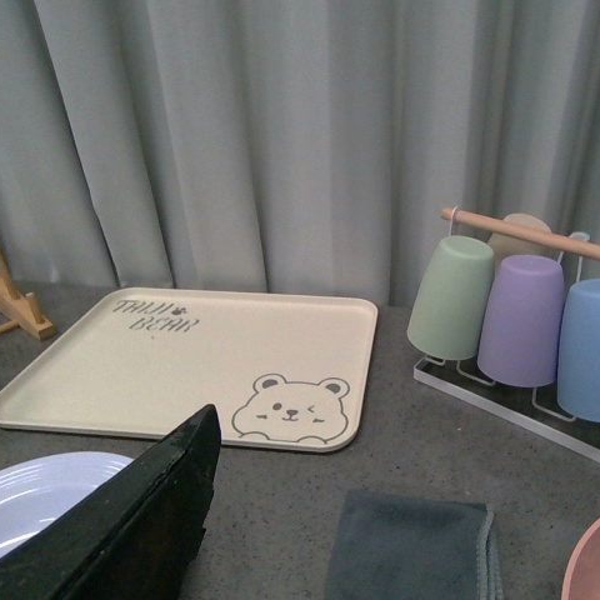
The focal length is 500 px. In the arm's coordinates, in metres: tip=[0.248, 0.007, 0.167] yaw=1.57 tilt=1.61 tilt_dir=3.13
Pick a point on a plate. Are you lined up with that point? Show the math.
Plate: at (20, 499)
Spot straight below the gripper: below the image
Gap right in the image ≈ -0.295 m
Gap up in the image ≈ 0.200 m
Image right, in the arm's axes = (cos(yaw), sin(yaw)) = (cos(1.57), sin(1.57)) = (0.001, 1.000)
Image up, in the arm's axes = (-sin(yaw), cos(yaw)) = (-1.000, 0.001)
Move = gap right × image right + gap up × image up = -0.295 × (0.001, 1.000) + 0.200 × (-1.000, 0.001) = (-0.200, -0.295) m
New position = tip + move = (0.248, 0.007) + (-0.200, -0.295) = (0.048, -0.288) m
Distance to move = √((-0.200)² + (-0.295)²) = 0.356 m
Lined up (within 0.02 m)? 0.356 ≥ 0.02, so no
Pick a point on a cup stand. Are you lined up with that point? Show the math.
Cup stand: at (531, 409)
Spot straight below the gripper: below the image
Gap right in the image ≈ 0.146 m
Gap up in the image ≈ 0.311 m
Image right, in the arm's axes = (cos(yaw), sin(yaw)) = (cos(1.57), sin(1.57)) = (0.001, 1.000)
Image up, in the arm's axes = (-sin(yaw), cos(yaw)) = (-1.000, 0.001)
Move = gap right × image right + gap up × image up = 0.146 × (0.001, 1.000) + 0.311 × (-1.000, 0.001) = (-0.311, 0.146) m
New position = tip + move = (0.248, 0.007) + (-0.311, 0.146) = (-0.063, 0.153) m
Distance to move = √((-0.311)² + 0.146²) = 0.344 m
Lined up (within 0.02 m)? 0.344 ≥ 0.02, so no
